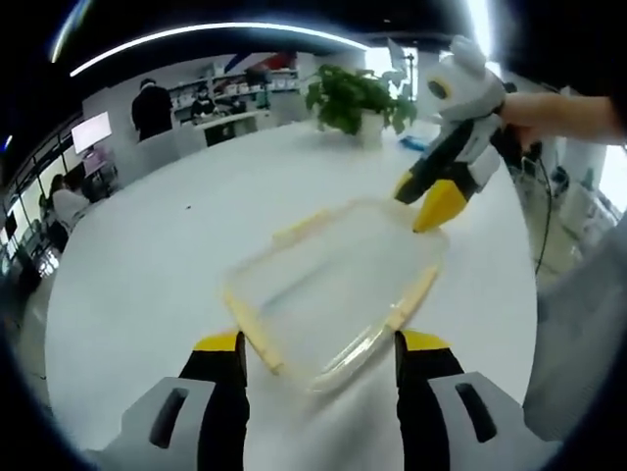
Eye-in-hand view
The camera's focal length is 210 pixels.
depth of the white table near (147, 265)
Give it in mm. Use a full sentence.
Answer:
The range from the camera to the white table near (147, 265) is 234 mm.
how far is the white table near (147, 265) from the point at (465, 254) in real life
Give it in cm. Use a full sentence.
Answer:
A straight line from the point at (465, 254) to the white table near (147, 265) would be 46.4 cm long.
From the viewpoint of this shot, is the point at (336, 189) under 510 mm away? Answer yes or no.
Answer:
Yes.
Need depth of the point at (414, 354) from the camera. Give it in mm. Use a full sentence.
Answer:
The point at (414, 354) sits 75 mm from the camera.
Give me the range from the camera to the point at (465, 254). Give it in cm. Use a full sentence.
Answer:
The camera is separated from the point at (465, 254) by 23.1 cm.
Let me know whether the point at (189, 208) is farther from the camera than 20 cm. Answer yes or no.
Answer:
Yes.
